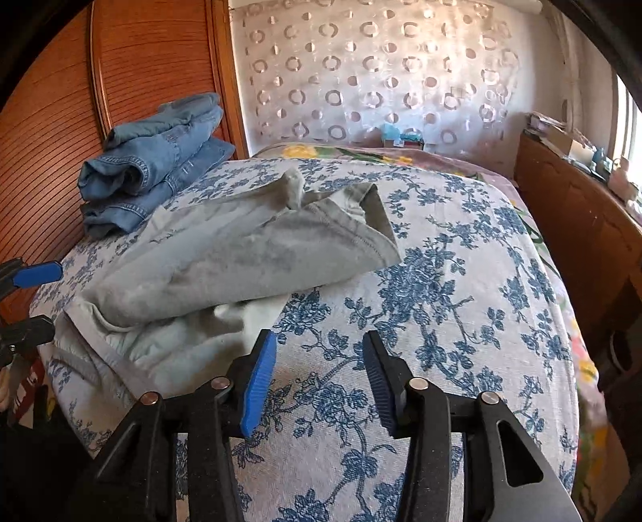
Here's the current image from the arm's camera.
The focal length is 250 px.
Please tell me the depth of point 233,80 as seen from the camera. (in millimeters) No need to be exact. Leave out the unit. 1634
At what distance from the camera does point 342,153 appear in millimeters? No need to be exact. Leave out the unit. 1206
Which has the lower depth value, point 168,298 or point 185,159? point 168,298
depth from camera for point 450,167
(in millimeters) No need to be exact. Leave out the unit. 1074
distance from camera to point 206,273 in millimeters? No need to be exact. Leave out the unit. 165
